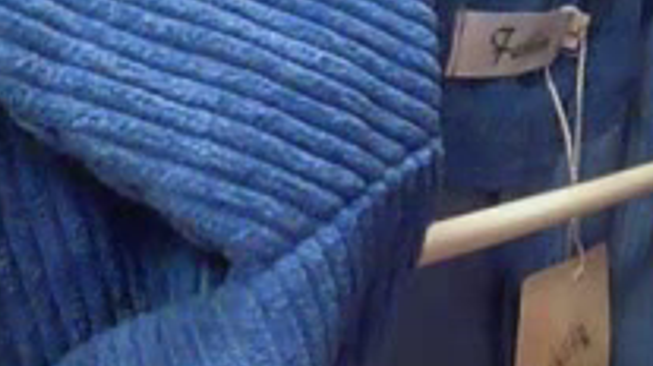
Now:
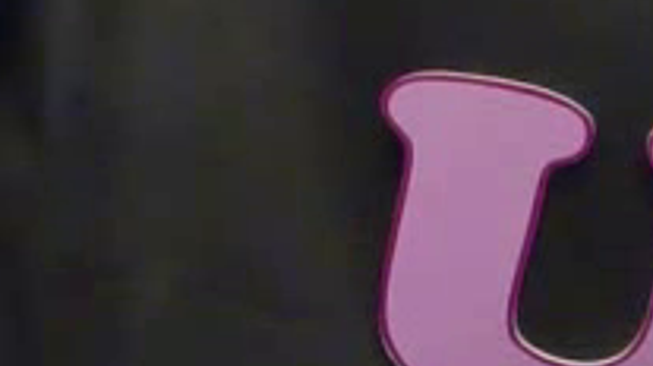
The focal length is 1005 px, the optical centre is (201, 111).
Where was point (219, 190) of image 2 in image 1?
hidden
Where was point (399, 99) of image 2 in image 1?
out of view
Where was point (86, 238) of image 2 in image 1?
hidden
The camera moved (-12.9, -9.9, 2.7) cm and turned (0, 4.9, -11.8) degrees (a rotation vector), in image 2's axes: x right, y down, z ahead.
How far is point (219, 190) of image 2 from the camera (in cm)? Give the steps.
Match in image 1: hidden, so can't triangulate
Depth by eye: about 76.7 cm
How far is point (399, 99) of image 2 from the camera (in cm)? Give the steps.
Match in image 1: out of view, so can't triangulate
Depth by eye: about 72.6 cm
